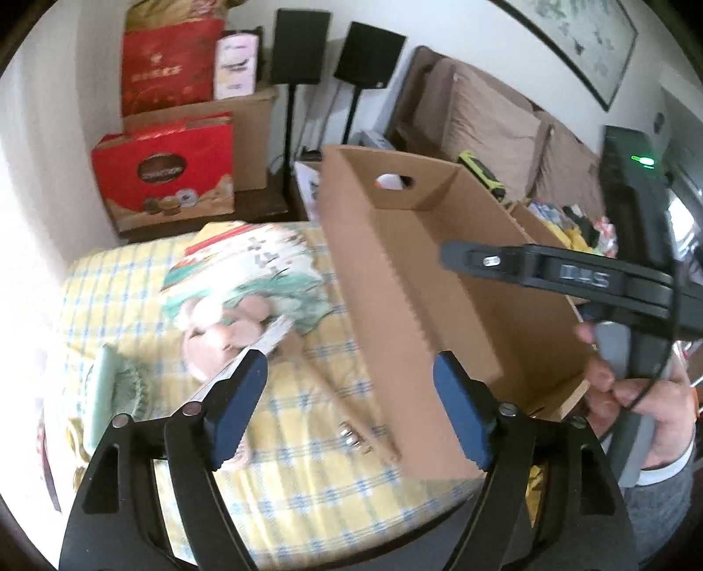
Operator: Would the point at [215, 190] be more than 38cm from the camera in this shot?
Robot: yep
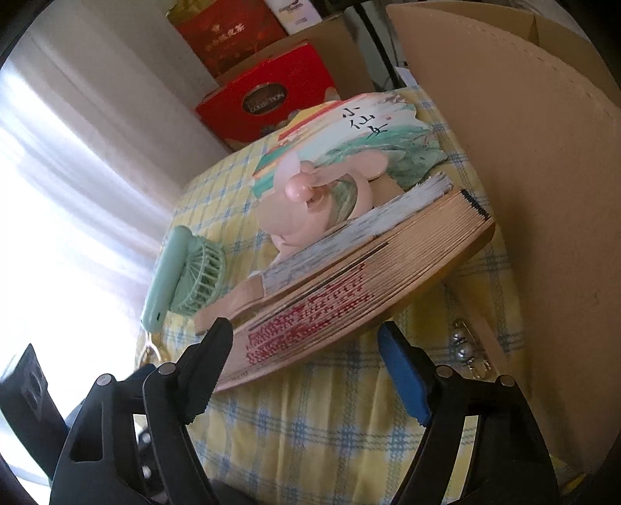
Operator: Would the point at [390, 215] be more than 7cm from the camera in this shot?
Robot: yep
